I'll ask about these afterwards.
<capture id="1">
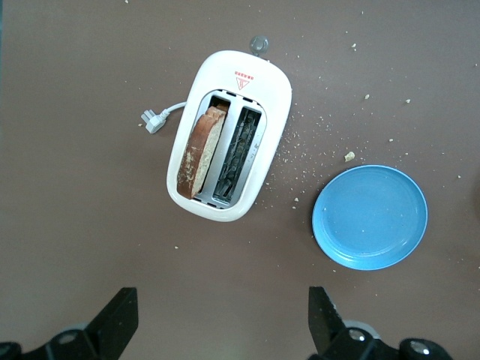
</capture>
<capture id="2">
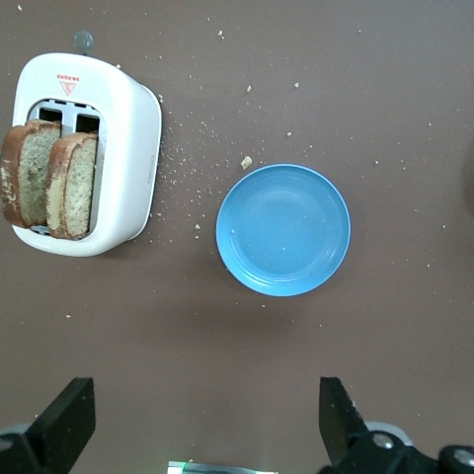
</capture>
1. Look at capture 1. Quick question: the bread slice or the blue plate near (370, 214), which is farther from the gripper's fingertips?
The blue plate
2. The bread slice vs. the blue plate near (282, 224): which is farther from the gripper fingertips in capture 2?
The blue plate
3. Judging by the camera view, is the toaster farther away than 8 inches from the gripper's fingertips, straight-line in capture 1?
Yes
